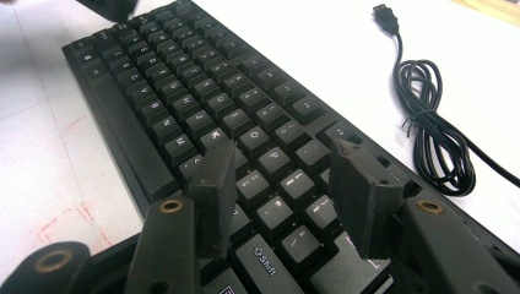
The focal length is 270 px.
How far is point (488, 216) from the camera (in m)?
0.145
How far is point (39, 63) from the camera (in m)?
0.243
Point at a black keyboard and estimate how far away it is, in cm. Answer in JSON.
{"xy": [184, 91], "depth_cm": 18.5}
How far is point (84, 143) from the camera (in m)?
0.186
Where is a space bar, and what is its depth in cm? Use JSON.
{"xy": [160, 185], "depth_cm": 14.3}
